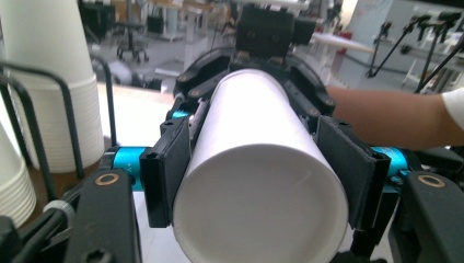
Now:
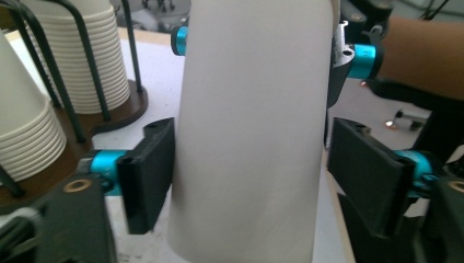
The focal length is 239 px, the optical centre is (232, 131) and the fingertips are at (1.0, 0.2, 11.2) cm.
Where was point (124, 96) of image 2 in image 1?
[99, 153]
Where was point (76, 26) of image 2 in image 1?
[61, 95]
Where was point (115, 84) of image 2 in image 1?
[92, 143]
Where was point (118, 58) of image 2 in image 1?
[97, 119]
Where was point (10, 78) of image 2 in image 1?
out of view
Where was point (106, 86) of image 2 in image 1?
[84, 145]
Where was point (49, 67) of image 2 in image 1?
[32, 131]
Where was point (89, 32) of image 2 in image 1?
[72, 99]
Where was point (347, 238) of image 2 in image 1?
out of view
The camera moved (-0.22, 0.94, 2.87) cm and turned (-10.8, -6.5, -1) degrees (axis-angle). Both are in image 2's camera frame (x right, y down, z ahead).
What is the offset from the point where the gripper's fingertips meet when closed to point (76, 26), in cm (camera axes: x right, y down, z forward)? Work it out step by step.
In image 1: (61, 95)
Lens distortion: small
Without the rotation = (61, 95) rotated by (10.8, 6.5, 1) degrees = (93, 49)
Parallax in y = 49 - 26 = 23 px
Pixels from centre = 49 - 131 = -82 px
Depth = (focal length * move down - pixels from centre * move ahead) / parallax = (239 * 0.94 - (-82) * 2.87) / 23 = (224.66 - (-235.34)) / 23 = 460 / 23 = 20.0 cm
Right of the camera: about -13.3 cm
Down from the camera: about -8.9 cm
From the fingertips = (right, down, depth) - fingertips = (-13.3, -8.9, 20.0) - (1.0, 0.2, 11.2) = (-14.3, -9.1, 8.8) cm
Between the fingers? no
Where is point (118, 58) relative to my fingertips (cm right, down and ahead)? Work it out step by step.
In image 1: (97, 119)
Lens distortion: small
Without the rotation = (97, 119) rotated by (10.8, 6.5, 1) degrees = (128, 73)
Parallax in y = 73 - 58 = 15 px
Pixels from centre = 73 - 131 = -58 px
Depth = (focal length * move down - pixels from centre * move ahead) / parallax = (239 * 0.94 - (-58) * 2.87) / 15 = (224.66 - (-166.46)) / 15 = 391.12 / 15 = 26.1 cm
Right of the camera = (x - centre x) * depth / focal length = (118 - 232) * 26.1 / 239 = -12.4 cm
Down from the camera = (y - centre y) * depth / focal length = (58 - 131) * 26.1 / 239 = -8.0 cm
From the fingertips = (right, down, depth) - fingertips = (-12.4, -8.0, 26.1) - (1.0, 0.2, 11.2) = (-13.4, -8.2, 14.9) cm
Between the fingers? no
